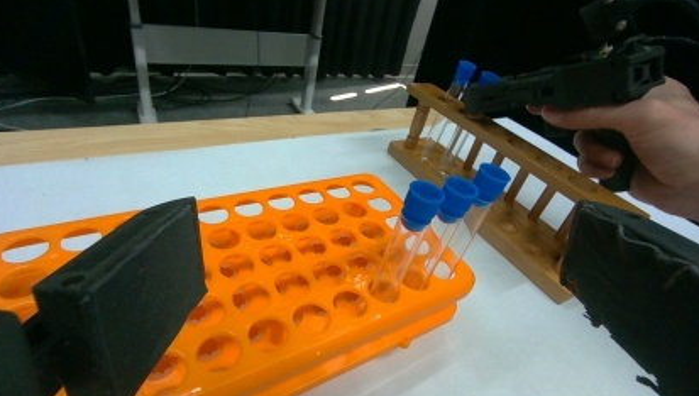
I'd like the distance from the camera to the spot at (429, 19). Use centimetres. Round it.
Around 262 cm.
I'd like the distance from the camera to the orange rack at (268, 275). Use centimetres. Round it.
Around 19 cm.
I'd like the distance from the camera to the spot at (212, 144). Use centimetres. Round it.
Around 42 cm.
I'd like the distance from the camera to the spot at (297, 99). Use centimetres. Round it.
Around 202 cm.
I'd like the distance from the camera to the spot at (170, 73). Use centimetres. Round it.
Around 196 cm.
